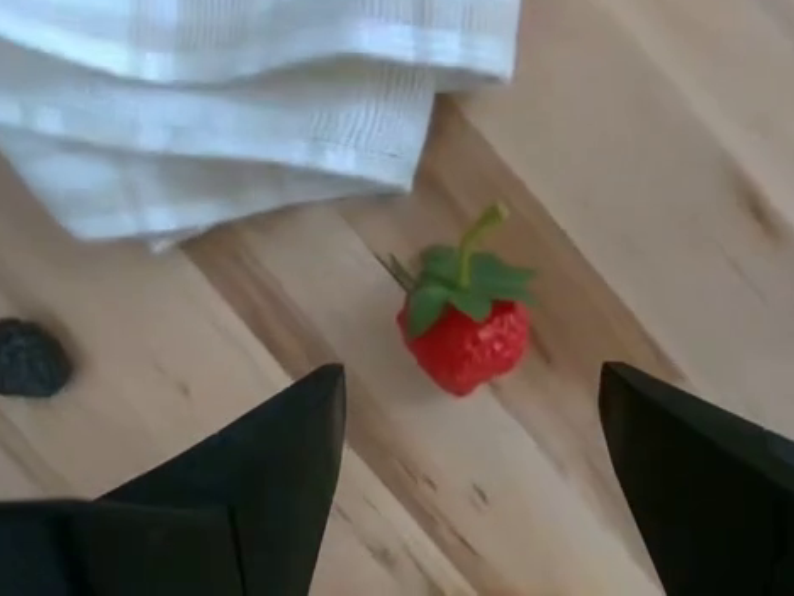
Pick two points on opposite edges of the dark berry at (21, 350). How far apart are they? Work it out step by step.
Actual size ≈ 2.3 cm
Edges: (11, 397), (27, 322)
Size in pixels = √((27 − 11)² + (397 − 322)²) = 77 px
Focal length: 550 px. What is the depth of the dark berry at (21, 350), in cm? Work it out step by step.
Depth = focal length × actual size / size in pixels = 550 × 2.3 / 77 = 16.4 cm
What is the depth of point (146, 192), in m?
0.139
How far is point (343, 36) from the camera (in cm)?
11.2
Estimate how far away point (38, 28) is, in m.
0.119
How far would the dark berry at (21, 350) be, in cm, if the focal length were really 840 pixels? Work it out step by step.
Depth = focal length × actual size / size in pixels = 840 × 2.3 / 77 = 25.1 cm
